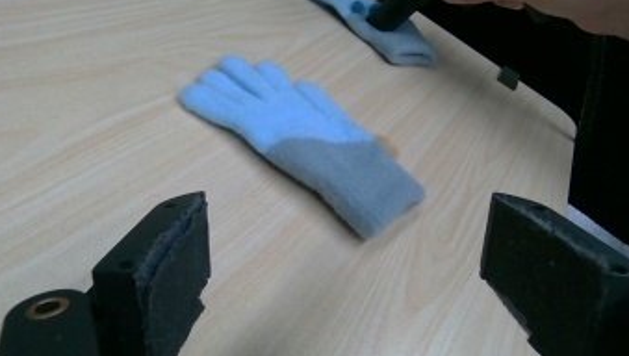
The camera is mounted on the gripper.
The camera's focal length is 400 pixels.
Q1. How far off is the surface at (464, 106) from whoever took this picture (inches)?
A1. About 13in.

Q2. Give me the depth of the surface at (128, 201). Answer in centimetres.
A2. About 16cm.

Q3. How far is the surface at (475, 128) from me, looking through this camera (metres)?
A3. About 0.32m.

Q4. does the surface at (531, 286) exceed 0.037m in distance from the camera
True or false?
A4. True.

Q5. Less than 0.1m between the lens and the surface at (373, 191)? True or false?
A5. False.

